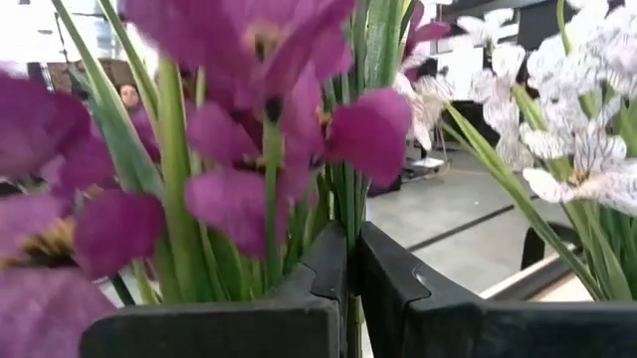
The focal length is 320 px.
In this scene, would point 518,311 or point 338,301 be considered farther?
point 338,301

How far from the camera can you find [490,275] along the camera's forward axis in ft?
6.69

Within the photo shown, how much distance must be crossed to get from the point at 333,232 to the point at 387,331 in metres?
0.03

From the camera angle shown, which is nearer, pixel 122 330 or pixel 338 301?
pixel 122 330

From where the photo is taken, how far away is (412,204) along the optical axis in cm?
346.1

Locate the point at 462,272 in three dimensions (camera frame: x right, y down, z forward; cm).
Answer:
(92.1, 59.3, 209.9)

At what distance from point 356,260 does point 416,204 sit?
138.27 inches

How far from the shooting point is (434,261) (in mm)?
2268

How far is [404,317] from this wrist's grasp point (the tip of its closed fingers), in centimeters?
5.2

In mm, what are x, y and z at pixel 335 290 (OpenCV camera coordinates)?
(3, 21, 63)

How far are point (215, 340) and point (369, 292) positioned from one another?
5.3 cm

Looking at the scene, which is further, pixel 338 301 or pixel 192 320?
pixel 338 301

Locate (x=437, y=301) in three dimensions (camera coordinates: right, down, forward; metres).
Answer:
(0.021, 0.021, 0.057)

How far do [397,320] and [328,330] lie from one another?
31 mm

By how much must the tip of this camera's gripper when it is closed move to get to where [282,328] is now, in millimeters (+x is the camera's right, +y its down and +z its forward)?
(-14, -3, -74)

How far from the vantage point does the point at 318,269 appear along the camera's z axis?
0.07 metres

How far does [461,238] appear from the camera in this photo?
259.1 cm

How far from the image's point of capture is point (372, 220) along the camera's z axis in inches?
122.37

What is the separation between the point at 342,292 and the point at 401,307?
13 millimetres

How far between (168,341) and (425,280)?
0.05m

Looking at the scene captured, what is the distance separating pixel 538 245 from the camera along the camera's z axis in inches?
22.42

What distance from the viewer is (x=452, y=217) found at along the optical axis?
301.2 cm

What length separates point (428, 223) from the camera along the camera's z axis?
2925mm

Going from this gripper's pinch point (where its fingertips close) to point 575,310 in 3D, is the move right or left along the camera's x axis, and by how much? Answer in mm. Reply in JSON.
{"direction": "right", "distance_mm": 18}
